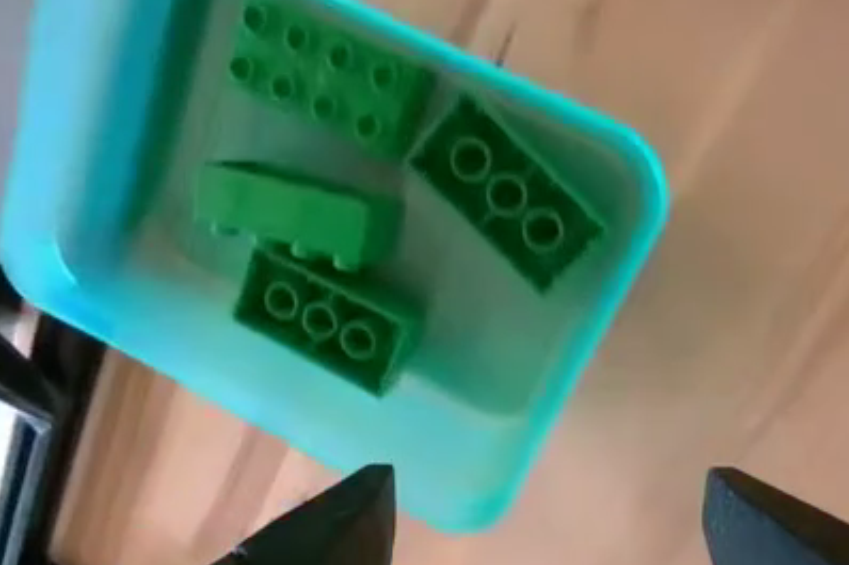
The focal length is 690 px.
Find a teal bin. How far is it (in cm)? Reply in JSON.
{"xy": [92, 246], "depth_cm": 25.4}
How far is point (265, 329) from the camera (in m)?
0.253
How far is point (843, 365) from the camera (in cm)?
23.2
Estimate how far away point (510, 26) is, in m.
0.226
